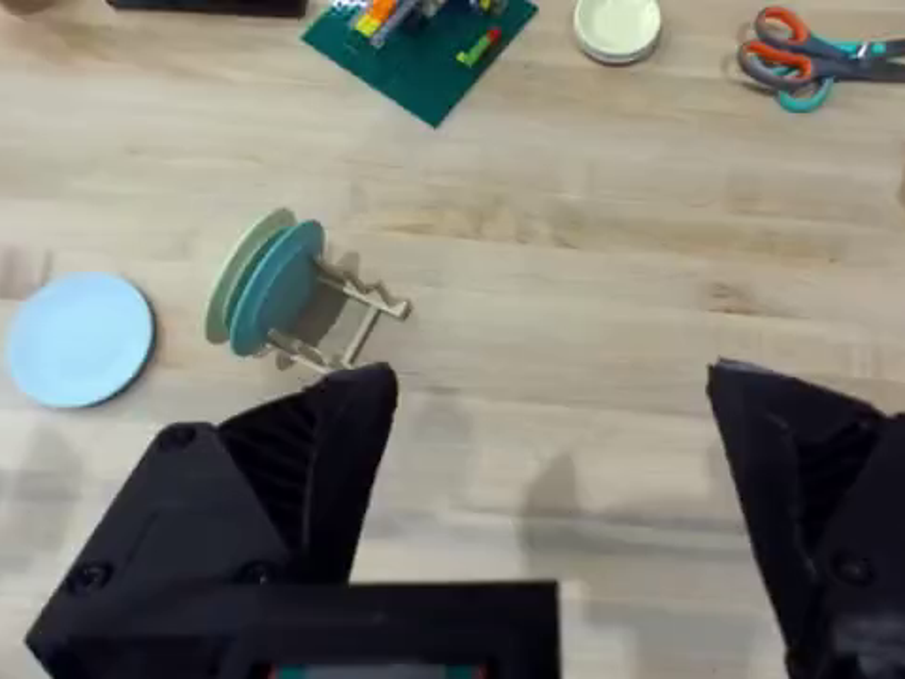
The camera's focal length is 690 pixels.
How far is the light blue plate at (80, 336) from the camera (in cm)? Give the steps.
Physical span ≈ 12.0 cm
Opposite edges: (8, 340), (151, 340)
Span in the image = 151 - 8 = 143 px
Depth = focal length * physical span / span in the image = 690 * 12.0 / 143 = 57.9 cm
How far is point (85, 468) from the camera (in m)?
0.544
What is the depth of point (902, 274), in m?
0.593
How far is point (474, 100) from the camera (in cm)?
63.4
